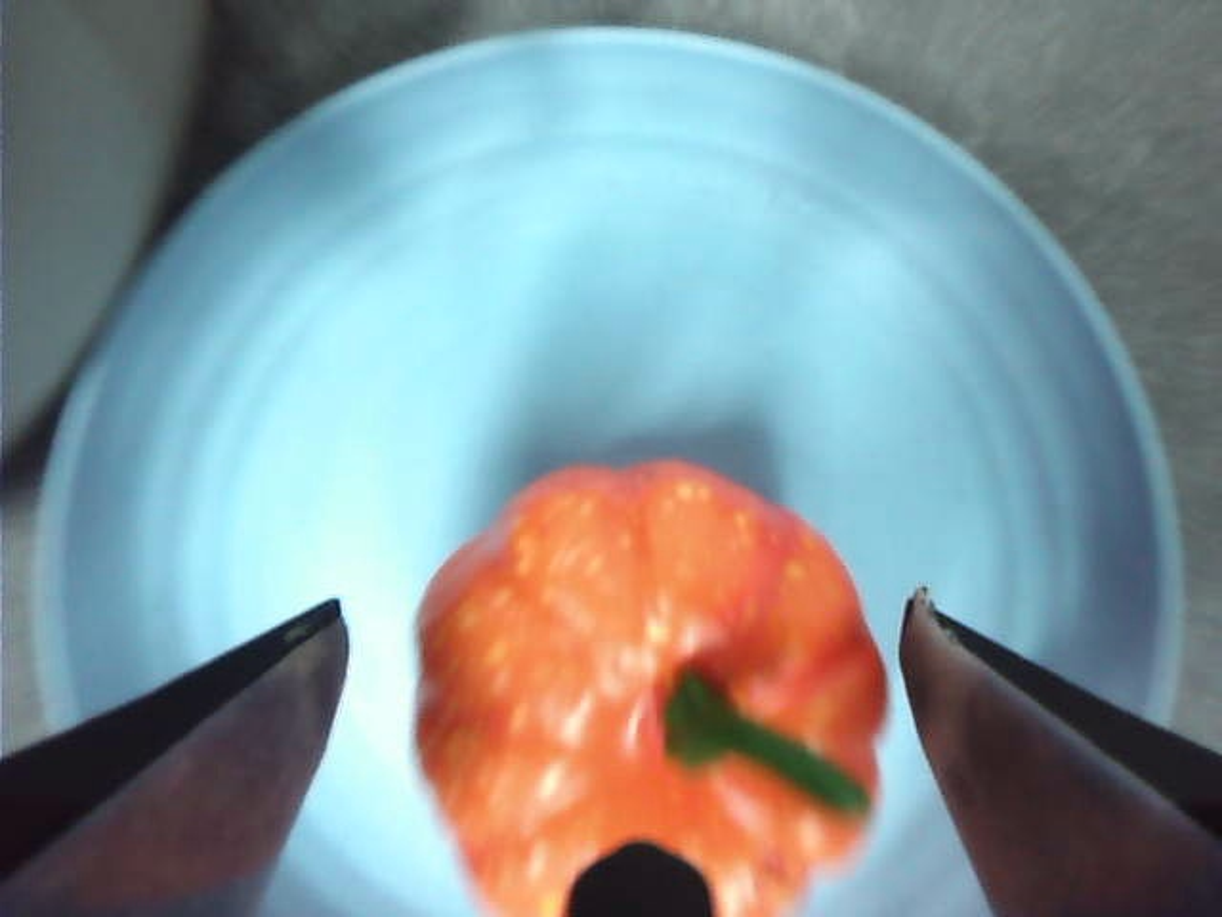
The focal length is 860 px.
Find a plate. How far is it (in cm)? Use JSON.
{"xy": [537, 253], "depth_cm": 17.6}
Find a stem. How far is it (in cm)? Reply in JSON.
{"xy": [707, 726], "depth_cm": 11.7}
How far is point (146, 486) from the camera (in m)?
0.164
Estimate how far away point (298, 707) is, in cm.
11.1
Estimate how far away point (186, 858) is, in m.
0.090
